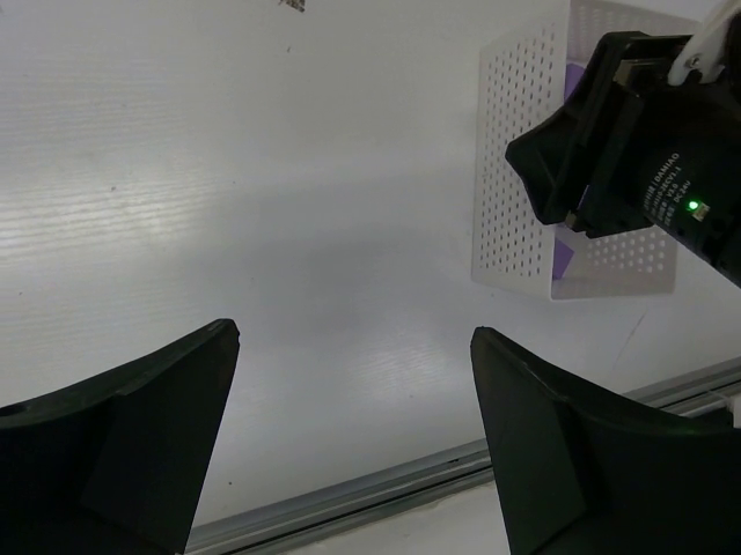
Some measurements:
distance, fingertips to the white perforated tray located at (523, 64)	27.1 centimetres.
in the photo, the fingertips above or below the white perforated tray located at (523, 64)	Below.
